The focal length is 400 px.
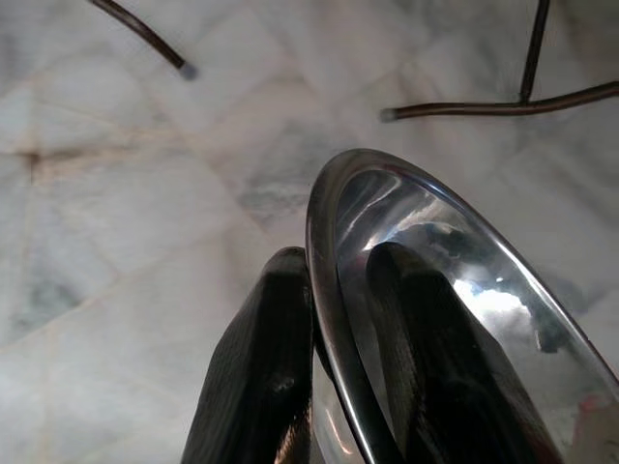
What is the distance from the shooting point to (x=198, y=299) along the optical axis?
2.210 ft

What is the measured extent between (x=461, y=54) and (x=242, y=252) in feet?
2.101

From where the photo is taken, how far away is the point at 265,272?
81 mm

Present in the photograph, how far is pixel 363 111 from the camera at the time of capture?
81.6 cm

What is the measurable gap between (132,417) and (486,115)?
2.613 feet

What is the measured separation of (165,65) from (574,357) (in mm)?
829

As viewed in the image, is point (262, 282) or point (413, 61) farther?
point (413, 61)

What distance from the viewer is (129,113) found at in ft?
2.484

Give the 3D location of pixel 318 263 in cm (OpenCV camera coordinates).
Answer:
(0.1, 0.7, 8.7)

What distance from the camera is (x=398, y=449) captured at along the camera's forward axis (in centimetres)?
6.5

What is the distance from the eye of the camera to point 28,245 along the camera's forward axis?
0.651 metres

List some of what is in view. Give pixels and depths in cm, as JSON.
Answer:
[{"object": "shiny round steel bowl", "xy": [513, 324], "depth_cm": 19.7}]

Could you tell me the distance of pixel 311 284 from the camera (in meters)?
0.082

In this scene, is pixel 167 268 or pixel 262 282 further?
pixel 167 268

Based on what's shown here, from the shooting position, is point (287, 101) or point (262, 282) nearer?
point (262, 282)

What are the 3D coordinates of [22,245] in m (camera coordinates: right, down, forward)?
(-0.486, 0.025, 0.650)

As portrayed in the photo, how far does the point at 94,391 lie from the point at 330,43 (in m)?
0.790

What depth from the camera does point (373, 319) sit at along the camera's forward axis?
8.7 cm
